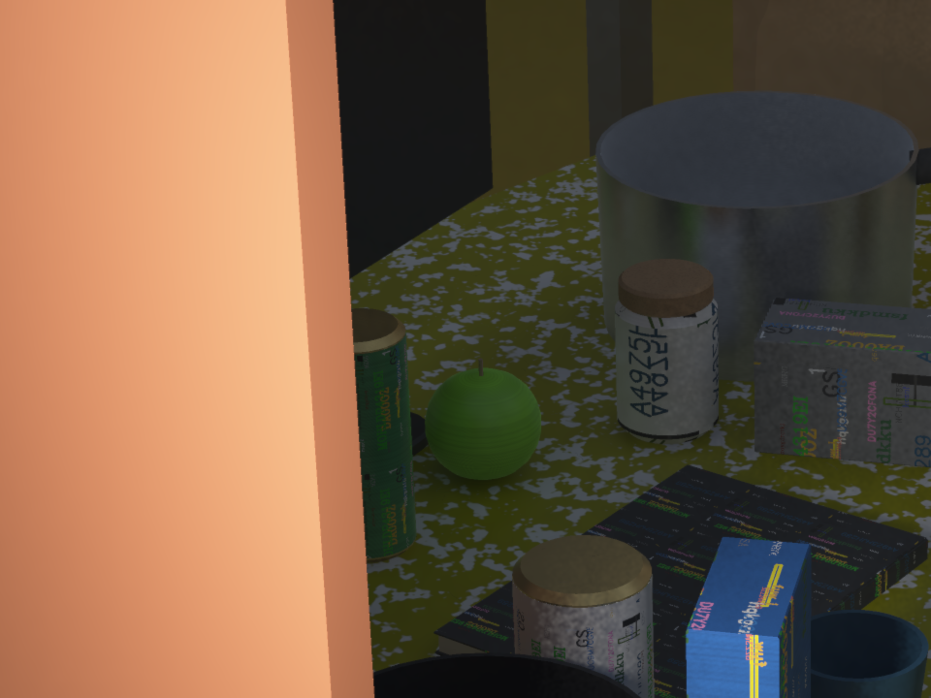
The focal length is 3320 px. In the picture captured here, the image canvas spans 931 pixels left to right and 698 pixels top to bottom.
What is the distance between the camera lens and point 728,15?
4499 mm

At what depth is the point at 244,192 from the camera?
114.3 cm

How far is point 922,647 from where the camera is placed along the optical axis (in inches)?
60.76

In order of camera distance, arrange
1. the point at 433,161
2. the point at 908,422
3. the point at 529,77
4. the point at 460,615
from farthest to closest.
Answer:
the point at 529,77 > the point at 433,161 > the point at 908,422 > the point at 460,615

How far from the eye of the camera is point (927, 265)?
2171 mm

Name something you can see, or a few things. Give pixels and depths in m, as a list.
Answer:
- jar [666,351]: 1.917 m

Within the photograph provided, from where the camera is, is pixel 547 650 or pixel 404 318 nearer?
pixel 547 650

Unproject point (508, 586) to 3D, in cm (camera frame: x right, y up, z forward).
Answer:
(2.3, -12.7, 177.4)

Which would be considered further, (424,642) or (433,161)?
(433,161)

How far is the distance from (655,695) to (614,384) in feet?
1.285

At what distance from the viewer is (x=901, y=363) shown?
1.885 m

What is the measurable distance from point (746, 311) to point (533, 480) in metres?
0.185

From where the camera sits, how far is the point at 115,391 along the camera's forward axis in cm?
124.7

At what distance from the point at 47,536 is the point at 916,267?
97.4 cm

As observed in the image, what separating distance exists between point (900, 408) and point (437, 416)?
0.264m

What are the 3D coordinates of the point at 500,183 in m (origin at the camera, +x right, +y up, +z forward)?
(0.042, 0.198, 3.978)

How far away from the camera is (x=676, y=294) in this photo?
6.255ft

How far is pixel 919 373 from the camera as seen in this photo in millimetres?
1884
